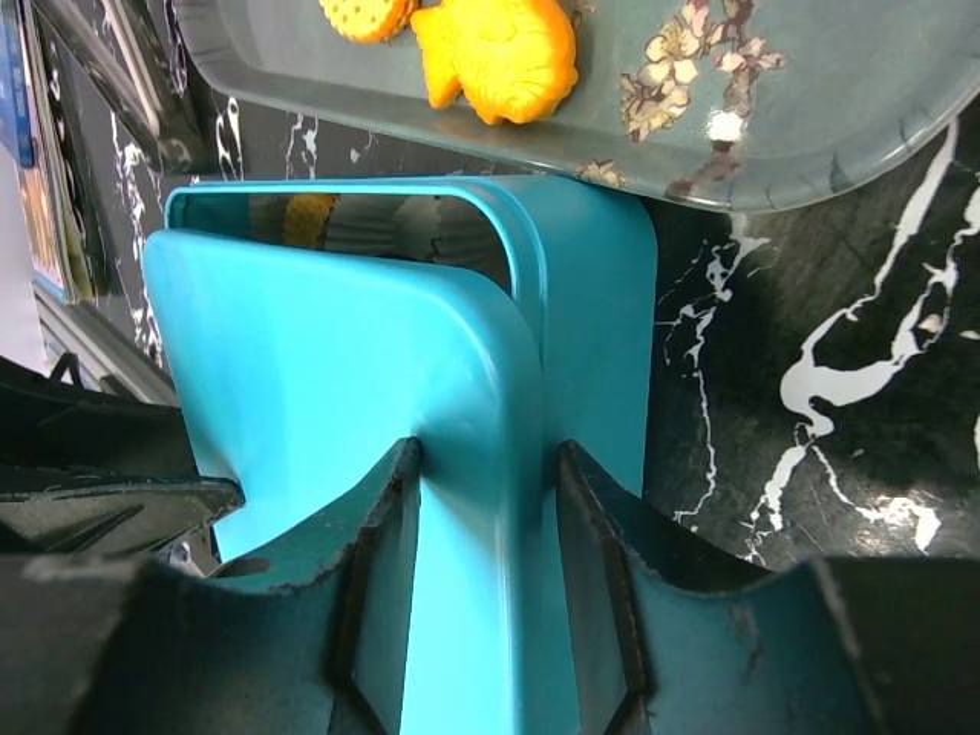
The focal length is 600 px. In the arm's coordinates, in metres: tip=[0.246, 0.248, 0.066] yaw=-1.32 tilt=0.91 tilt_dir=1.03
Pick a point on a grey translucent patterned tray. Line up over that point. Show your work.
Grey translucent patterned tray: at (743, 106)
Going straight down, the gripper lands at: (488, 452)
Error right in the image: about 0.037 m
Error up in the image: about 0.080 m
Image right, in the arm's axes = (cos(yaw), sin(yaw)) = (cos(-1.32), sin(-1.32)) = (0.248, -0.969)
Image up, in the arm's axes = (-sin(yaw), cos(yaw)) = (0.969, 0.248)
Move = error right * image right + error up * image up = 0.037 * (0.248, -0.969) + 0.080 * (0.969, 0.248) = (0.087, -0.016) m
New position = tip + move = (0.246, 0.248) + (0.087, -0.016) = (0.333, 0.232) m
Distance to move = sqrt(0.087^2 + (-0.016)^2) = 0.088 m
Lined up to begin with (within 0.02 m)? 0.088 >= 0.02, so no
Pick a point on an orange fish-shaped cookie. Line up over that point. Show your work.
Orange fish-shaped cookie: at (506, 52)
Going straight down, the gripper lands at: (488, 452)
Error right in the image: about -0.018 m, after correcting for the viewing angle (in raw pixels, the point is right of the landing spot)
Error up in the image: about 0.096 m
Image right, in the arm's axes = (cos(yaw), sin(yaw)) = (cos(-1.32), sin(-1.32)) = (0.248, -0.969)
Image up, in the arm's axes = (-sin(yaw), cos(yaw)) = (0.969, 0.248)
Move = error right * image right + error up * image up = -0.018 * (0.248, -0.969) + 0.096 * (0.969, 0.248) = (0.089, 0.041) m
New position = tip + move = (0.246, 0.248) + (0.089, 0.041) = (0.335, 0.289) m
Distance to move = sqrt(0.089^2 + 0.041^2) = 0.098 m
Lined up to begin with (within 0.02 m)? 0.098 >= 0.02, so no
